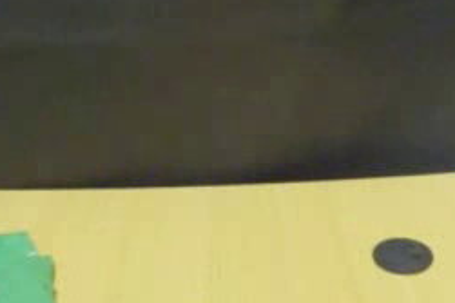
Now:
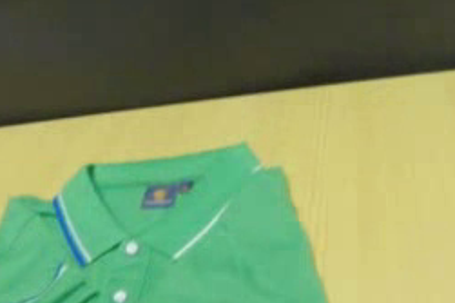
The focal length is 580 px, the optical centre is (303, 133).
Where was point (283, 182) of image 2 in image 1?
[50, 268]
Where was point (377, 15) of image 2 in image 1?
[150, 129]
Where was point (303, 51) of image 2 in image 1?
[85, 155]
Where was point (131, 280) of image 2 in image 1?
out of view
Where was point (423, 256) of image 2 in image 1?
out of view
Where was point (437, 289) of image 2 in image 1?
out of view
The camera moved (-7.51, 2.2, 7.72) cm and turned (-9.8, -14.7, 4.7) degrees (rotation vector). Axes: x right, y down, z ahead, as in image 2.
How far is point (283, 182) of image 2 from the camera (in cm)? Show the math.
Match in image 1: (50, 268)
Lens distortion: too large to triangulate
Depth ≈ 43.7 cm
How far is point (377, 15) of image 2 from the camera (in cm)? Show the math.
Match in image 1: (150, 129)
Lens distortion: too large to triangulate
Depth ≈ 50.6 cm
